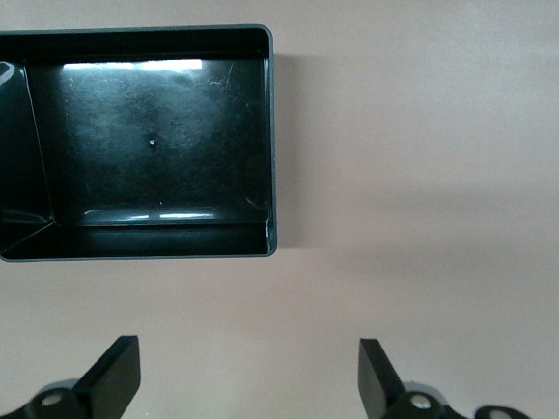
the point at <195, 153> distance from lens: 49 centimetres
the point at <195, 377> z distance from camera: 58 centimetres
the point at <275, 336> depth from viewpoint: 57 centimetres
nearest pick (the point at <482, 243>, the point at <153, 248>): the point at <153, 248>
